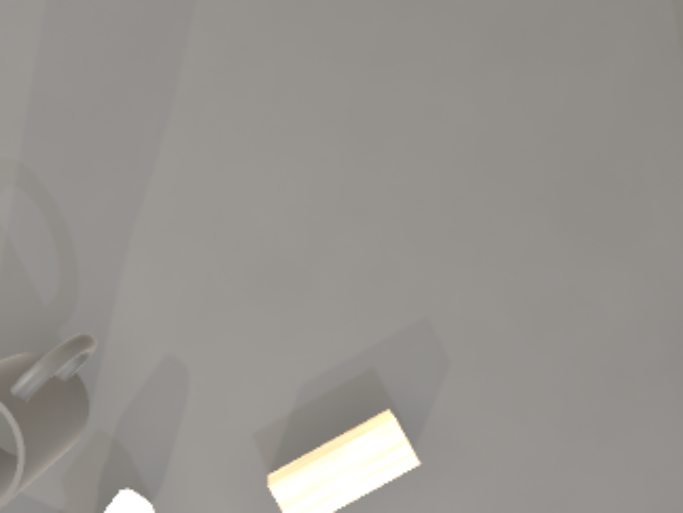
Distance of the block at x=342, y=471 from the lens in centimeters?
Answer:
39 cm
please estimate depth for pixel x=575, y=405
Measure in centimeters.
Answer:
43 cm
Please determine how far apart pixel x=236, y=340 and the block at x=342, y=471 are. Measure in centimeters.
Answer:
10 cm
